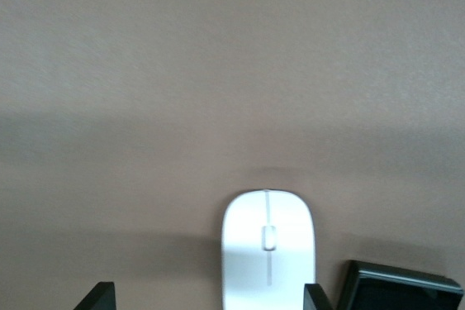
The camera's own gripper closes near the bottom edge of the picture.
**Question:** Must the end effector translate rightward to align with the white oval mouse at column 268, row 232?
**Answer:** yes

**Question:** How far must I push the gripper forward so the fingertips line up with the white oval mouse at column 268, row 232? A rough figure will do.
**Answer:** about 3 cm

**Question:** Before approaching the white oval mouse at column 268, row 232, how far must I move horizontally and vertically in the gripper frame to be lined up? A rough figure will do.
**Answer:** 3 cm to the right, 3 cm up

